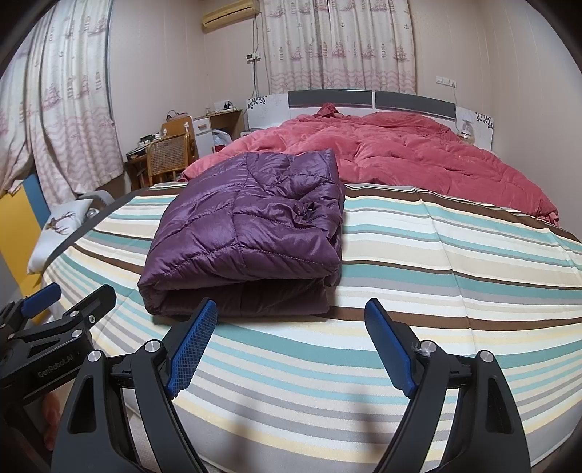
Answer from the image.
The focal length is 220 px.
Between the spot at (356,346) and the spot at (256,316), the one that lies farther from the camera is the spot at (256,316).
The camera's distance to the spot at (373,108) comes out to 1937 mm.
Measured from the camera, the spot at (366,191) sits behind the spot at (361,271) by 205 mm.
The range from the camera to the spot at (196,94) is 2249 mm.
